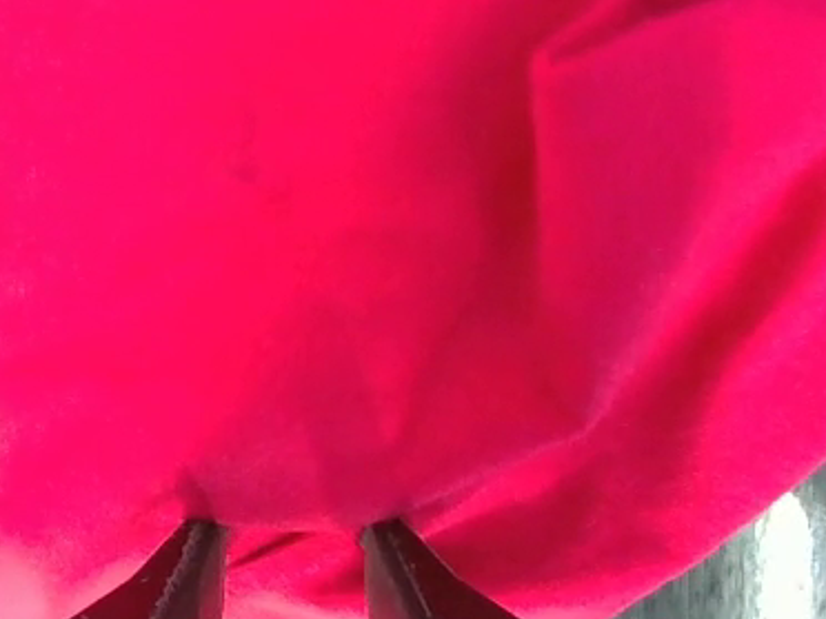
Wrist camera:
(1) how much left or right till im lined up with the red cloth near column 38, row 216
Tell me briefly.
Solution: It comes to 34 mm left.
(2) Tell me how much farther the gripper must advance to line up with the red cloth. Tell me briefly.
Solution: 16 mm ahead.
